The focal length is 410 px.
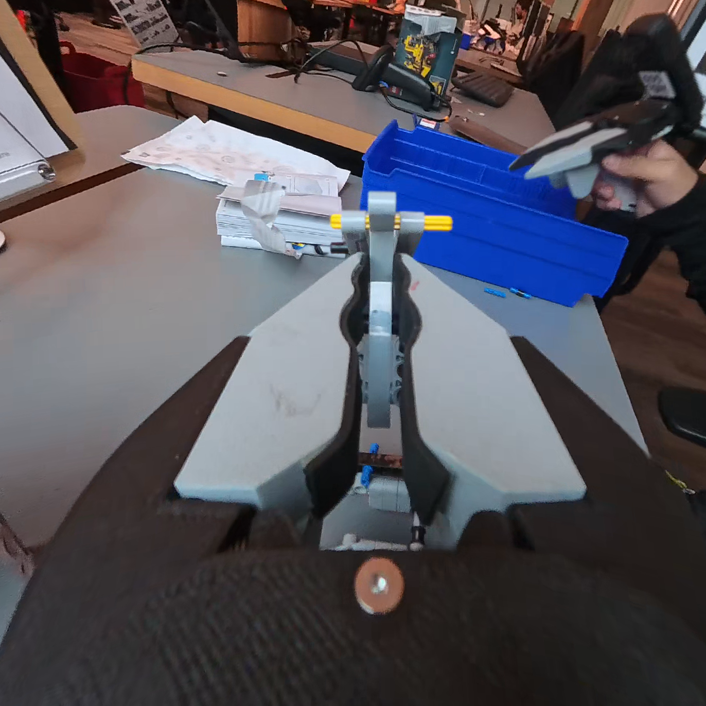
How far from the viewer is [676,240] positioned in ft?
1.27

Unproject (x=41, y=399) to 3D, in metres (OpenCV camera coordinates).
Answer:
(-0.182, 0.022, 0.269)

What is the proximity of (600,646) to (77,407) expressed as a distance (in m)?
0.29

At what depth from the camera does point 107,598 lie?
0.195ft

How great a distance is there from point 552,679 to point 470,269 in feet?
1.47

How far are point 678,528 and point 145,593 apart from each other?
71 mm

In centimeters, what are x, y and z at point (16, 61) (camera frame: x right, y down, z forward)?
(-25.4, -22.7, 30.8)

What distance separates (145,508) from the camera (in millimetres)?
68

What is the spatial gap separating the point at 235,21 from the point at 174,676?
96.0 cm

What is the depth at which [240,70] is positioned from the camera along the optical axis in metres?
0.70

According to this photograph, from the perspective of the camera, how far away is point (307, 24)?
3.40 m

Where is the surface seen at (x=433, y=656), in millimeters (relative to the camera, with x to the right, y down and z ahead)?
(9, 31, 49)

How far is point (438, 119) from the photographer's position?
0.73 m

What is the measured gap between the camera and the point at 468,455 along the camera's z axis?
7.1 centimetres

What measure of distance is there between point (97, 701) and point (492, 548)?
0.05 metres

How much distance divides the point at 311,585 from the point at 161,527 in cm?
2.5

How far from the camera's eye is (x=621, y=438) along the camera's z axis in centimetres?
7.1

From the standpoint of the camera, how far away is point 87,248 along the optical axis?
0.38 meters
